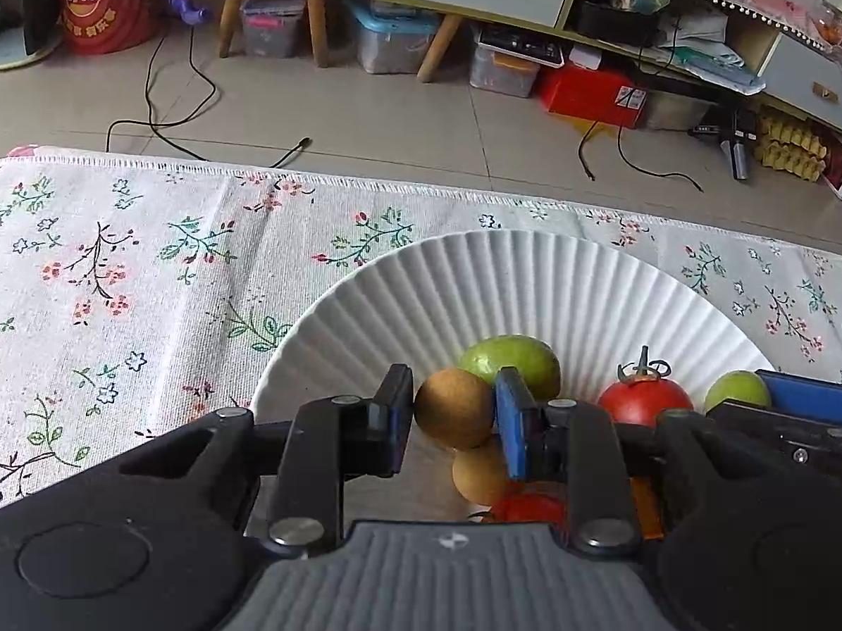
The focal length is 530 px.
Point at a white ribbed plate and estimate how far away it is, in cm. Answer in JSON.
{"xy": [439, 296], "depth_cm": 19.2}
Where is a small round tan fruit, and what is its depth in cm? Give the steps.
Position in the image: (454, 400)
Edges: (439, 441), (473, 374)
Apparent size = √((473 - 439)² + (441 - 374)²) = 75 px
Physical size ≈ 2.2 cm
Distance = focal length × physical size / apparent size = 530 × 2.2 / 75 = 15.5 cm
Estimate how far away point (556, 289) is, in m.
0.21
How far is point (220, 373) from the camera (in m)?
0.18
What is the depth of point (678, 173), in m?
1.09
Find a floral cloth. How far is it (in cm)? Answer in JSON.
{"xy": [90, 302], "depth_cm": 18.6}
